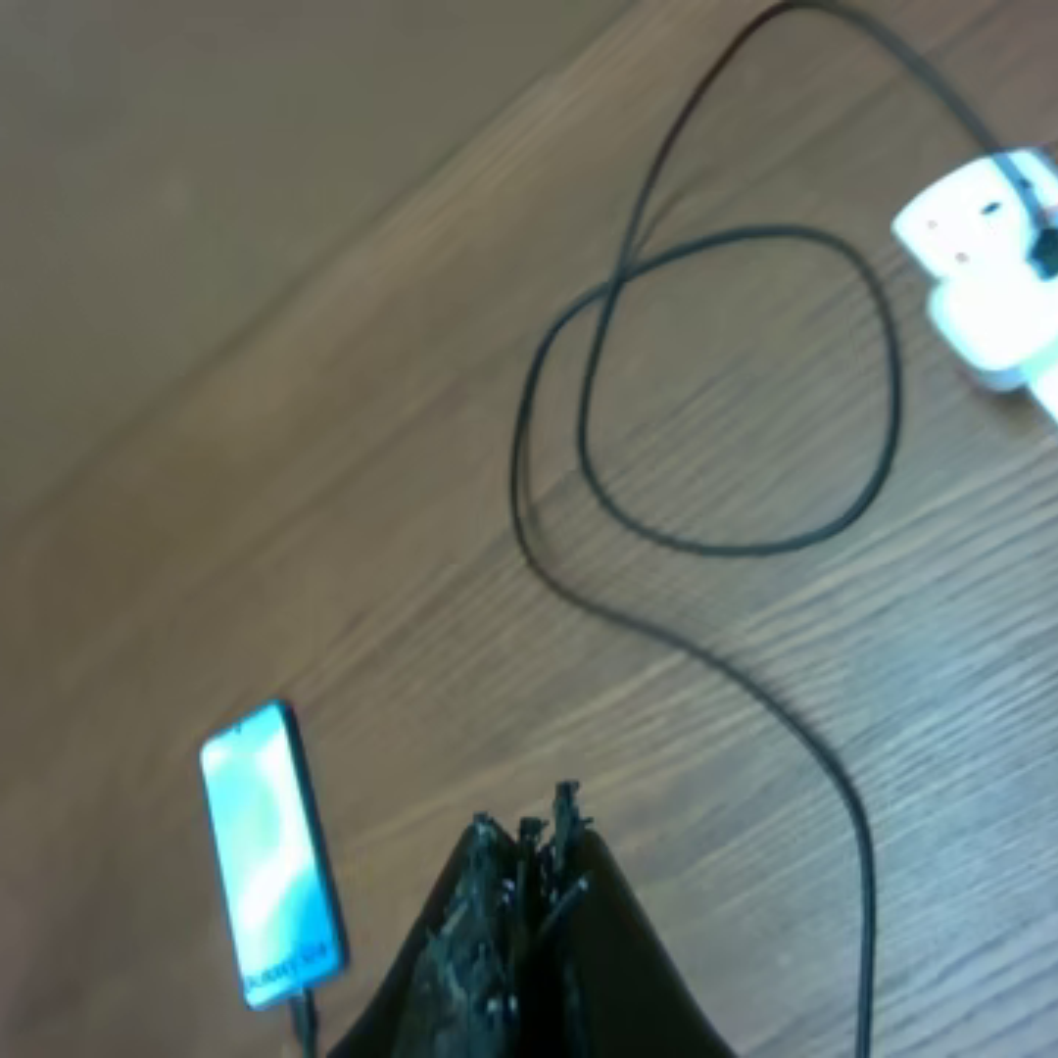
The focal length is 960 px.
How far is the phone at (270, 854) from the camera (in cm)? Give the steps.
Actual span ≈ 15.7 cm
Endpoints: (240, 721), (300, 987)
Span in the image = √((300 - 240)² + (987 - 721)²) = 273 px
Depth = focal length · actual span / span in the image = 960 · 15.7 / 273 = 55.2 cm
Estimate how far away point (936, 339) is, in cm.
44.0
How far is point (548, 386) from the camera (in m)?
0.545
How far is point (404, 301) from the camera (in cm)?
62.1
